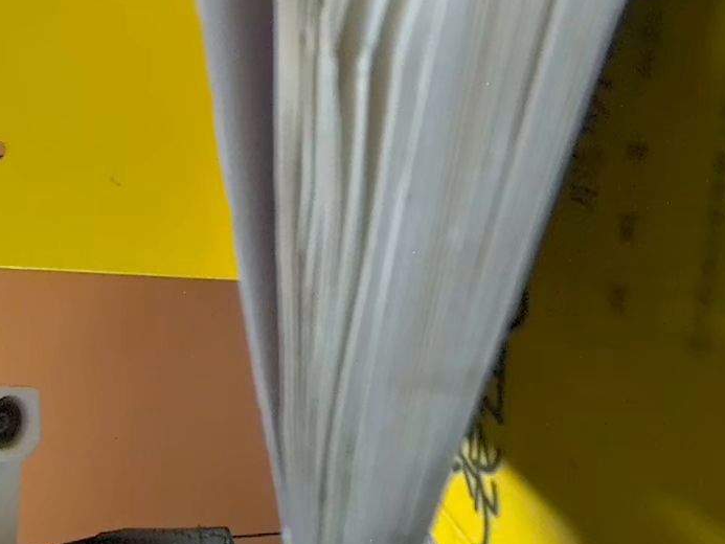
From this vantage point, how far off is the spot at (720, 534) (cm)? Leave out the unit.
=> 7.6
From this vantage point, how far off is the spot at (594, 295) (cm)? Leave out the unit.
=> 9.2
From this vantage point, how far off is the spot at (172, 204) (cm)? Leave out the unit.
=> 24.4
From this vantage point, how far off is the spot at (127, 503) (cm)? Leave out the unit.
=> 63.9
From this vantage point, how far off is the spot at (666, 473) (cm)? Leave out the unit.
=> 8.2
From this vantage point, how far off is the spot at (107, 418) (cm)? Leave out the unit.
=> 61.2
At what distance from the camera does the spot at (301, 189) appear (cm)? Leave out the unit.
=> 6.9
